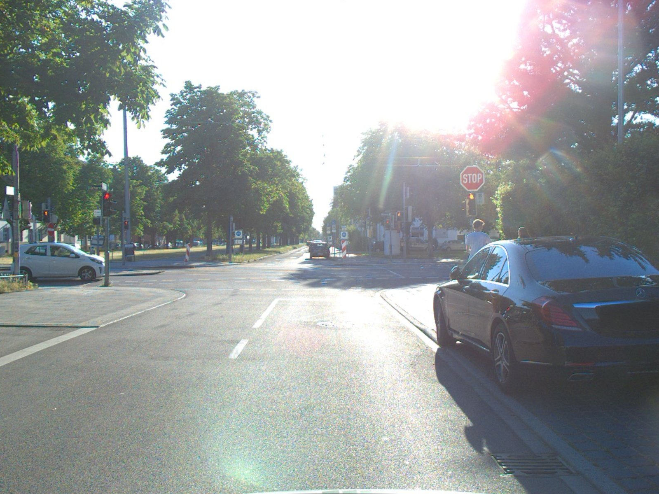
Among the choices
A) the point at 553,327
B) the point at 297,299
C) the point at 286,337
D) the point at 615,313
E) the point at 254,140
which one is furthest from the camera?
the point at 254,140

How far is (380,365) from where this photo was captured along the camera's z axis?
8.07 m

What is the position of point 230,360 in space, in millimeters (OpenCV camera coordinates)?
(-1229, 1338, 8235)

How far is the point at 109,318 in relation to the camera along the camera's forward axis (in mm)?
12237

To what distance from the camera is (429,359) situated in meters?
8.54

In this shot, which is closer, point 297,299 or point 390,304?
point 390,304

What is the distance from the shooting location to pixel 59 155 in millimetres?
73300

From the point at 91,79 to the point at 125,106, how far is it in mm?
1110

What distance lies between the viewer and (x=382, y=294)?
777 inches

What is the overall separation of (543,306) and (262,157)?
56.4 meters

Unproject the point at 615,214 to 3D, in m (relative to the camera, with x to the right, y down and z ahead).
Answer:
(5.84, -0.63, 13.48)

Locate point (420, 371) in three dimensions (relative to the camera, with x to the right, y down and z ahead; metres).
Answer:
(1.05, 1.37, 7.69)

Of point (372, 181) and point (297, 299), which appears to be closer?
point (297, 299)

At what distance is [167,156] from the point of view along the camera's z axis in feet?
172

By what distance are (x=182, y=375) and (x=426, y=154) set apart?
42119mm

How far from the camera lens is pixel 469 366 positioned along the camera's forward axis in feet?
26.8

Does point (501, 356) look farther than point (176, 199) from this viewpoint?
No

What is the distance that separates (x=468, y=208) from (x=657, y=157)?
4532cm

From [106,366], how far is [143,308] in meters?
6.58

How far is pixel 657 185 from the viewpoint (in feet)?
39.7

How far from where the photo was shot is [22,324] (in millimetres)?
11248

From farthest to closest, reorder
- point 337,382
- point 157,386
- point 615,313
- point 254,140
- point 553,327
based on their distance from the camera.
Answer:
point 254,140 > point 337,382 > point 157,386 > point 553,327 > point 615,313

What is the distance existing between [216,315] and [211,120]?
1706 inches
